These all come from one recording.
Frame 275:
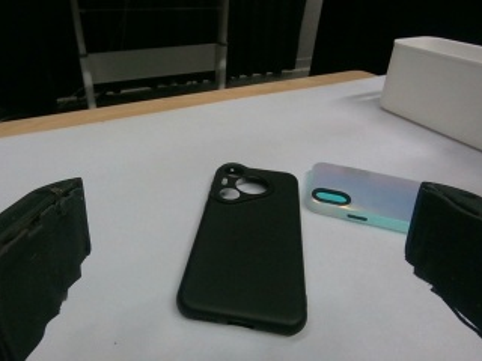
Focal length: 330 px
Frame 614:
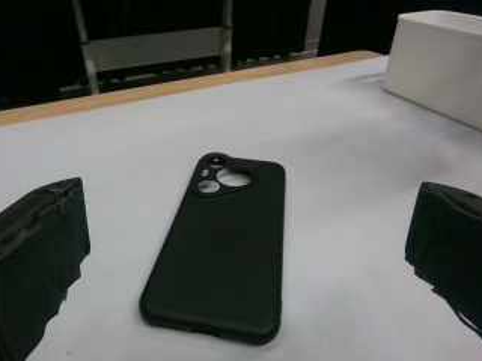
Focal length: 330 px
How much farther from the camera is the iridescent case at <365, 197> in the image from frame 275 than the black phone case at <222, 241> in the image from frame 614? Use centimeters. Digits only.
7
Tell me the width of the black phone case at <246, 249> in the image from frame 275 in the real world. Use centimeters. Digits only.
7
